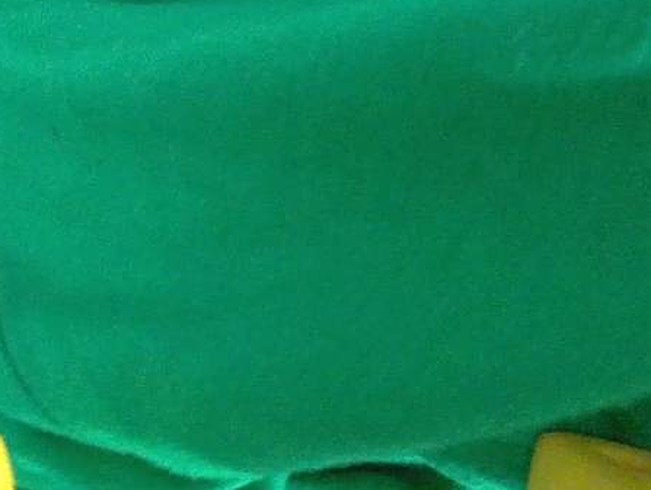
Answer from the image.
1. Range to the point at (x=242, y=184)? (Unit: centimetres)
Looks like 10.7 centimetres.
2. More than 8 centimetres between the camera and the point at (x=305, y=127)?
yes
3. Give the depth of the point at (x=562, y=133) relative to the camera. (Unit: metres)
Estimated at 0.103 metres.
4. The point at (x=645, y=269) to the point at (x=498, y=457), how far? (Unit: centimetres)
The distance is about 3.8 centimetres.
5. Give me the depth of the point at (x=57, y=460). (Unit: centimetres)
About 10.5 centimetres from the camera.
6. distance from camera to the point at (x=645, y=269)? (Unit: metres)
About 0.095 metres.
